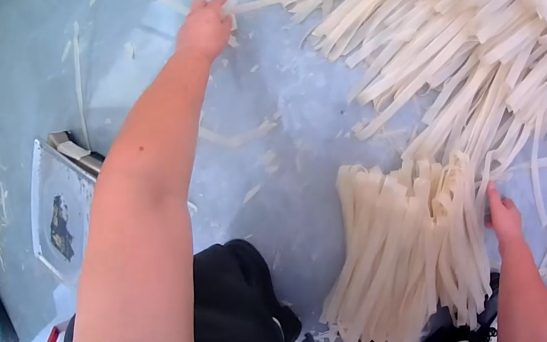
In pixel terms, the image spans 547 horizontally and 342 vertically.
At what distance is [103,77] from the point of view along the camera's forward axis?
566mm

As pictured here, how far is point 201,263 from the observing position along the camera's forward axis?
0.474 m

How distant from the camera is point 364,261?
48.3 cm

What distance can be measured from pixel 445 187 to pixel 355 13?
1.015ft

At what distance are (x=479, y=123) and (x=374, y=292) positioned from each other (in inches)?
13.66

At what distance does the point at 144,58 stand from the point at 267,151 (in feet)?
1.025

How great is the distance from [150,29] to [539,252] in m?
0.945

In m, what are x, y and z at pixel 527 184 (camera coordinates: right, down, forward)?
(0.491, 0.031, 0.442)

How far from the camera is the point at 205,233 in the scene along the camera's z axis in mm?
589

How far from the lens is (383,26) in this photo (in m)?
0.426

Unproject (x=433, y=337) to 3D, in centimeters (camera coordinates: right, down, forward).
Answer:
(35.4, 39.5, 55.6)

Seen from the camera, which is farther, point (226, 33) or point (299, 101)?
point (299, 101)

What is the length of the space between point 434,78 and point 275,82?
0.265 m

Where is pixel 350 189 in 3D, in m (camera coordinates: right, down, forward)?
(0.119, 0.029, 0.462)

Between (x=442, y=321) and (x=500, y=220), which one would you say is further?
(x=442, y=321)

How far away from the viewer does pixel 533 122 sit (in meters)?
0.380

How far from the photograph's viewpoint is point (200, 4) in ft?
1.328

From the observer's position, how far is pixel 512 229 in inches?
14.44

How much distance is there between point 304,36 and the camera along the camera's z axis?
0.471 m

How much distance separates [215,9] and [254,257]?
42.9 centimetres

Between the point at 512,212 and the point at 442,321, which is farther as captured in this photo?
the point at 442,321
